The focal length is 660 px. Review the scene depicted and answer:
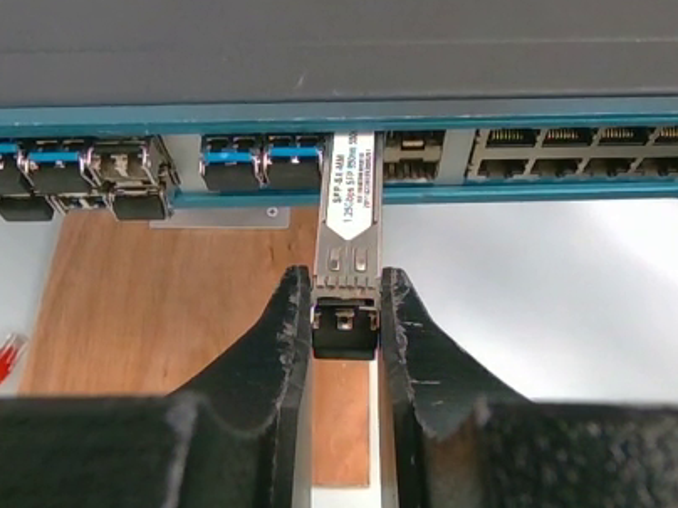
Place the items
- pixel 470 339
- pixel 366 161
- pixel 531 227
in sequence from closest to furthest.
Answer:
pixel 366 161 < pixel 470 339 < pixel 531 227

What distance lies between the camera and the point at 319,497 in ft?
1.324

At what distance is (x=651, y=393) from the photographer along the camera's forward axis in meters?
0.433

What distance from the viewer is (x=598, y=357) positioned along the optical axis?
1.453ft

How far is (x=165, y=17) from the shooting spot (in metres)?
0.157

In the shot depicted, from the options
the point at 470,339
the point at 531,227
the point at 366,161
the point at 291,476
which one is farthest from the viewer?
the point at 531,227

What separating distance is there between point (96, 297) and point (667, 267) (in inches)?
15.92

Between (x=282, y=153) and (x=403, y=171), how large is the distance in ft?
0.125

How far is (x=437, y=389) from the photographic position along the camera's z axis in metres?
0.083

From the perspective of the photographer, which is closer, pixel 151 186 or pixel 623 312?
pixel 151 186

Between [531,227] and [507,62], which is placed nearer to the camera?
[507,62]

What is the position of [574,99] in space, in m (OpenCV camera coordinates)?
(0.053, -0.035, 0.144)

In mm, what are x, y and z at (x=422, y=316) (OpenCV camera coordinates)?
(14, 11, 115)

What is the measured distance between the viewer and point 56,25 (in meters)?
0.156

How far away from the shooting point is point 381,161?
14.5 cm

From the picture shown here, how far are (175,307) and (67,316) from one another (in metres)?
0.070

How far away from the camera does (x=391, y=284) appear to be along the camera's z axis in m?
0.134

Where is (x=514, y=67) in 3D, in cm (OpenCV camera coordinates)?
(4.0, -4.3, 14.7)

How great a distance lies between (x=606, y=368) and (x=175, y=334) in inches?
11.34

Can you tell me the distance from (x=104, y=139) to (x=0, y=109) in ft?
0.076

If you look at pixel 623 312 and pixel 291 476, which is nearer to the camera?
pixel 291 476

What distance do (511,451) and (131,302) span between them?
0.436m

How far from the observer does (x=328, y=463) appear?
40.6cm
